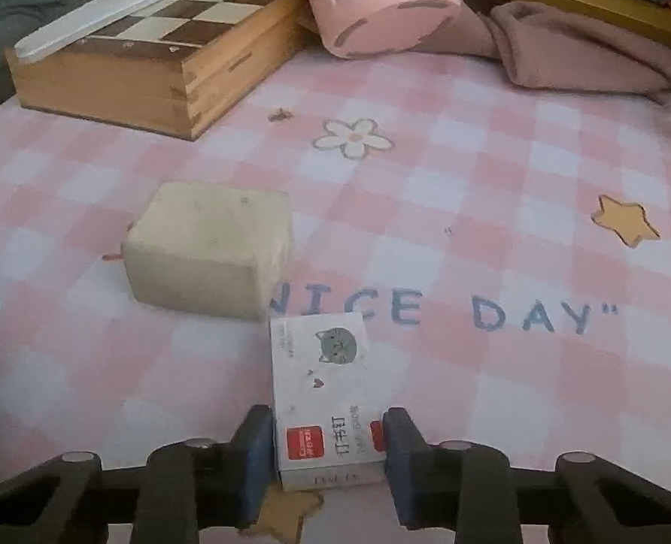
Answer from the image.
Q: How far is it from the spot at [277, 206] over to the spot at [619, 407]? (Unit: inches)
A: That's roughly 5.5 in.
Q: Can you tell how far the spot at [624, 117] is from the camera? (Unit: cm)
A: Around 30.4 cm.
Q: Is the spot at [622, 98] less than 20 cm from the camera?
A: nope
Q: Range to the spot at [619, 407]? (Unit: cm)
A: 17.1 cm or so.
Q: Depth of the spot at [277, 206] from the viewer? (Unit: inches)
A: 7.8 in or so.
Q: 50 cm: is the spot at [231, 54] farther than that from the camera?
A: nope
